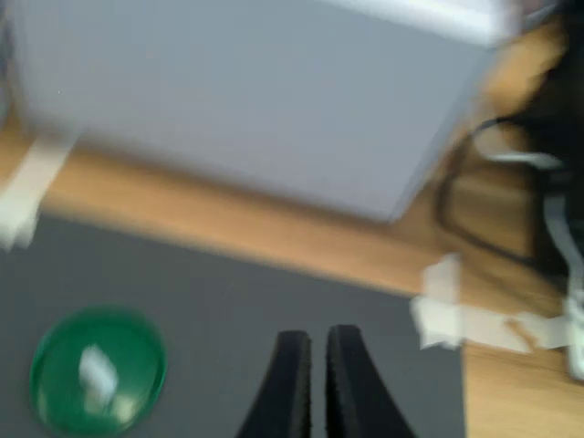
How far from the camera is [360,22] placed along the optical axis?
0.344m

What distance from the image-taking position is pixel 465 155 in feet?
1.826

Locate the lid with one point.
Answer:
(64, 401)

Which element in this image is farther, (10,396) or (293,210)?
(293,210)

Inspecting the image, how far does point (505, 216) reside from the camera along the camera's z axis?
520 millimetres

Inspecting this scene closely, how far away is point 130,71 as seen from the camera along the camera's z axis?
1.349 ft

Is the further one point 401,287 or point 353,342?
point 401,287

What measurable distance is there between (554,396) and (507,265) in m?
0.114

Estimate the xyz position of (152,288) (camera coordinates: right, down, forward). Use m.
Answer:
(-0.104, 0.052, 0.414)

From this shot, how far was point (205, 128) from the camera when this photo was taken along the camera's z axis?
0.440 meters

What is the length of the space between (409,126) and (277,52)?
10.8 cm

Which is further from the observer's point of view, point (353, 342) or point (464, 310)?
point (464, 310)

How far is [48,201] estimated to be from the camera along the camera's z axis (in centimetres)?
43.9

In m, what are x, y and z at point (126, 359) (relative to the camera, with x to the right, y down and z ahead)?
(-0.113, 0.096, 0.378)

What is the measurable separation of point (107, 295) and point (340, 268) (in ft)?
0.597

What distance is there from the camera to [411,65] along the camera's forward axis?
0.361 m

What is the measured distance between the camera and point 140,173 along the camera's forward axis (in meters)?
0.470

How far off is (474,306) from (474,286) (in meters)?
0.019
